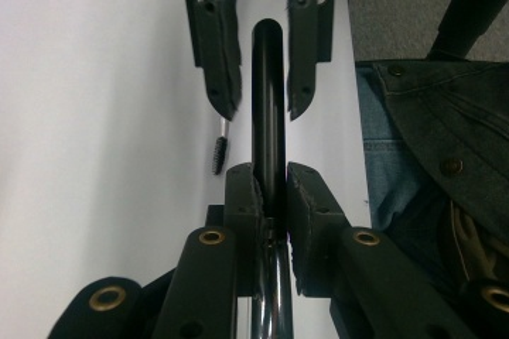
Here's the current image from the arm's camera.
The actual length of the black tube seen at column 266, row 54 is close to 0.063 metres.
